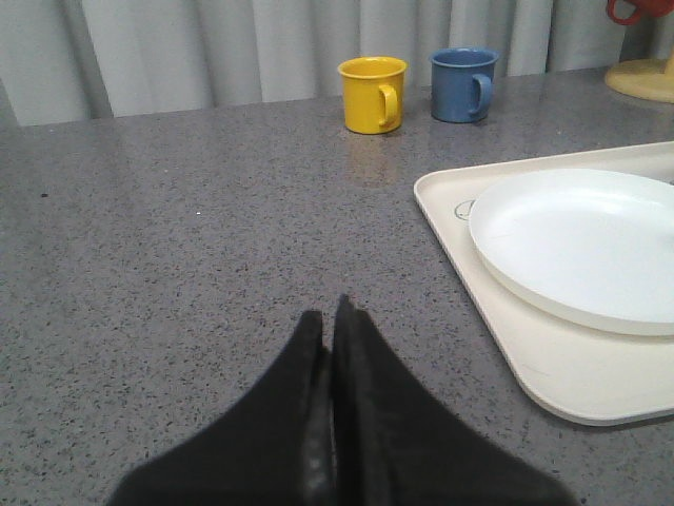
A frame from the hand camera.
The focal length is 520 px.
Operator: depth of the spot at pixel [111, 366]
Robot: 0.308 metres
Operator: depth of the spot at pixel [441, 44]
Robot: 0.707 metres
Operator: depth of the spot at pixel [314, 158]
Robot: 0.540 metres
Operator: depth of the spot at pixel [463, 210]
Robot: 0.433 metres
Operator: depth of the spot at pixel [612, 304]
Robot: 0.326 metres
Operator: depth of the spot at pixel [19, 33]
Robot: 0.605 metres
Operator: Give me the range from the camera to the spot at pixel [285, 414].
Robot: 0.073 metres
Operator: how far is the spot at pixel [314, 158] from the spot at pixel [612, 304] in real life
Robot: 0.315 metres
